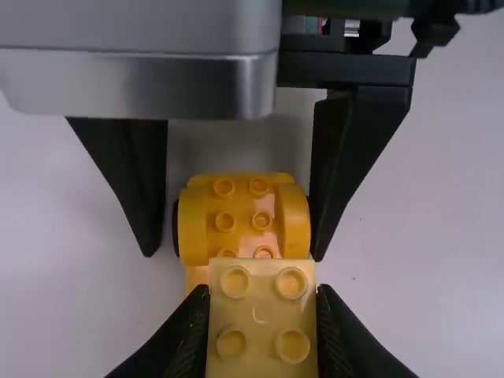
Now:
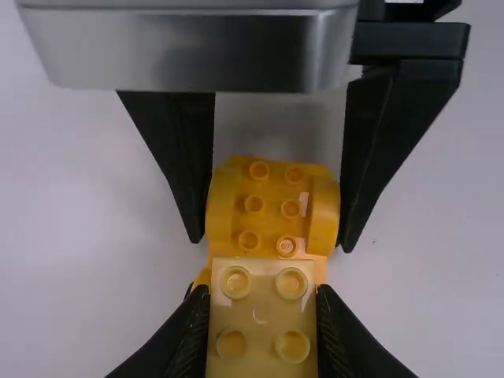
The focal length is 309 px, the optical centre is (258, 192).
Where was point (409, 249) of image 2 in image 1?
[384, 281]
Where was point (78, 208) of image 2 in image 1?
[33, 262]
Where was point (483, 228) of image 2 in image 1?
[447, 256]
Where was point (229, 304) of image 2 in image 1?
moved
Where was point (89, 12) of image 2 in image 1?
moved
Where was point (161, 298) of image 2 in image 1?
hidden
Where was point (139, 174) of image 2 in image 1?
[104, 219]
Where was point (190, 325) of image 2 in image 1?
on the gripper
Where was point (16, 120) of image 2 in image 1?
out of view
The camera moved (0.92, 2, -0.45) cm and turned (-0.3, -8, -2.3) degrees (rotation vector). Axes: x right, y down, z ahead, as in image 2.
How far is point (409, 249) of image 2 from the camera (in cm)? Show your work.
Match in image 1: (384, 281)
Lens distortion: small
Without the rotation = (384, 281) rotated by (0.3, 8, 2.3) degrees = (433, 292)
Disparity in y = 292 - 249 = 43 px
Pixels from centre = 292 - 192 = 100 px
Depth = (focal length * move down - pixels from centre * move ahead) / disparity = (309 * 2 - 100 * (-0.45)) / 43 = (618 - (-45)) / 43 = 663 / 43 = 15.4 cm
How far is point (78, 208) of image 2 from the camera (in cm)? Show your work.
Match in image 1: (33, 262)
Lens distortion: small
Without the rotation = (33, 262) rotated by (0.3, 8, 2.3) degrees = (91, 247)
Disparity in y = 247 - 208 = 39 px
Pixels from centre = 247 - 192 = 55 px
Depth = (focal length * move down - pixels from centre * move ahead) / disparity = (309 * 2 - 55 * (-0.45)) / 39 = (618 - (-24.75)) / 39 = 642.75 / 39 = 16.5 cm
